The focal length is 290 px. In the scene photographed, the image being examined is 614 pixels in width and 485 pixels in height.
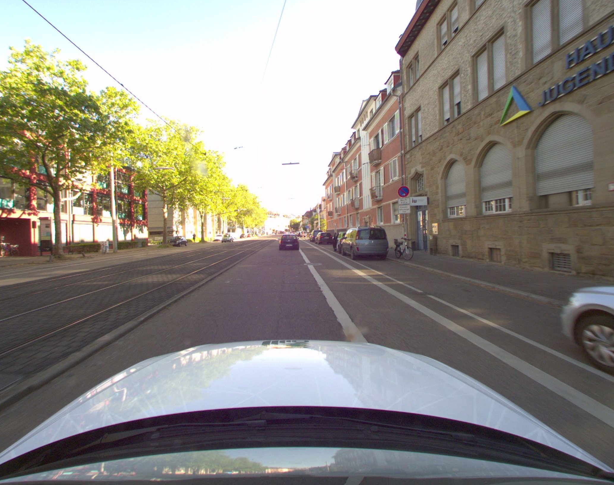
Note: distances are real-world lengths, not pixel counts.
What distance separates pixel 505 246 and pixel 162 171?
30406 mm

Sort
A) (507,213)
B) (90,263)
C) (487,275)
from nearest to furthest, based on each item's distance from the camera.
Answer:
1. (487,275)
2. (507,213)
3. (90,263)

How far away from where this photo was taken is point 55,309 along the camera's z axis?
5.07 m

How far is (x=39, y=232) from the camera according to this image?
2139 cm

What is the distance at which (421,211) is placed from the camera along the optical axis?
18.7 metres

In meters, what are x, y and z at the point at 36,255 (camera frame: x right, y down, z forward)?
(-22.10, 1.06, 21.71)

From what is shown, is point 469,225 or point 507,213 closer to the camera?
point 507,213

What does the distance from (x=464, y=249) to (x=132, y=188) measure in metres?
33.2

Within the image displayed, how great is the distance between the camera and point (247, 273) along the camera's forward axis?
10.6 m

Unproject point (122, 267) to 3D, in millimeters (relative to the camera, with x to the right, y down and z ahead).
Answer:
(-8291, 1100, 12291)

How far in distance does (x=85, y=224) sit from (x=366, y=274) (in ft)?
99.8

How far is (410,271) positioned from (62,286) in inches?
443

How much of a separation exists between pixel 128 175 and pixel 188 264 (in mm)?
25614

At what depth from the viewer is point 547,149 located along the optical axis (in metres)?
9.79

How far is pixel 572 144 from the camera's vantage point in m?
8.92

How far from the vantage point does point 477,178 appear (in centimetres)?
1286

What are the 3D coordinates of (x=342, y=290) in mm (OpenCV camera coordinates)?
(871, 1210, 7658)

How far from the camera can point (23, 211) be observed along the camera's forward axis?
808 inches

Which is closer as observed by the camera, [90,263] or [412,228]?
[90,263]

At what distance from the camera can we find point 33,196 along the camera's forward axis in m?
21.4

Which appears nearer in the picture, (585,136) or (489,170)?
(585,136)

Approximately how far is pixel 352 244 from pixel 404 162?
840 centimetres

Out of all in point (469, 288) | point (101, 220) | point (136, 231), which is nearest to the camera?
point (469, 288)
